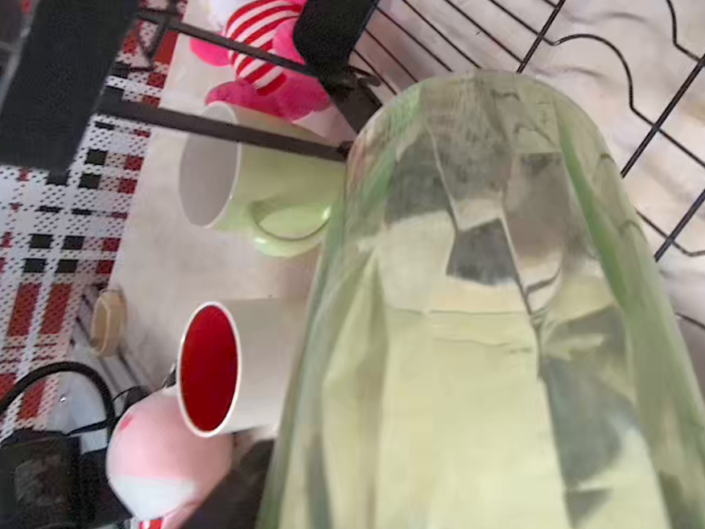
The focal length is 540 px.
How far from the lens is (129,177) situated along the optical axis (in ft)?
2.725

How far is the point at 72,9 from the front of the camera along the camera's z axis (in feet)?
0.450

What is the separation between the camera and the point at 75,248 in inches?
32.74

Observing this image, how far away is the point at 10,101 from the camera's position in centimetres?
14.5

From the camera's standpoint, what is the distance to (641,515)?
0.059 meters

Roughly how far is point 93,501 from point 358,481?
1.870 feet

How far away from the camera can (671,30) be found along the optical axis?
0.226 metres

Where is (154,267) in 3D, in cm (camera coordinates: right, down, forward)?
(-21.4, -0.3, 71.1)

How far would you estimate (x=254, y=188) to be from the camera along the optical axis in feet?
1.247

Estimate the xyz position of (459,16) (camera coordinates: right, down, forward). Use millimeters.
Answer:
(72, -156, 343)

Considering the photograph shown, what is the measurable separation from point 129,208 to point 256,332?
1.667 ft

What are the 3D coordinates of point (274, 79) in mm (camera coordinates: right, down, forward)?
(-58, -140, 447)

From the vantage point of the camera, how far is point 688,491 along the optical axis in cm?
6.1

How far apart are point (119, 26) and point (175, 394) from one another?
40.9cm

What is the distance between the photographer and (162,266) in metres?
0.698

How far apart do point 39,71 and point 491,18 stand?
0.259m
